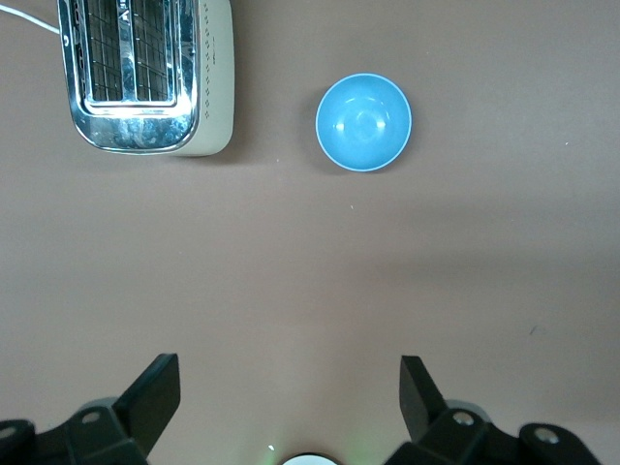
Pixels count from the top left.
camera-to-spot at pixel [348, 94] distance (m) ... 0.558
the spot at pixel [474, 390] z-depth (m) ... 0.657
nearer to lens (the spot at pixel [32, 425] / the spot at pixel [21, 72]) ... spot at pixel [32, 425]
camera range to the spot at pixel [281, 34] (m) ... 0.567
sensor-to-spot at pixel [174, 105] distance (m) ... 0.423
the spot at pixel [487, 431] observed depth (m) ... 0.101
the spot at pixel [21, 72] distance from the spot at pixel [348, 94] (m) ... 0.519
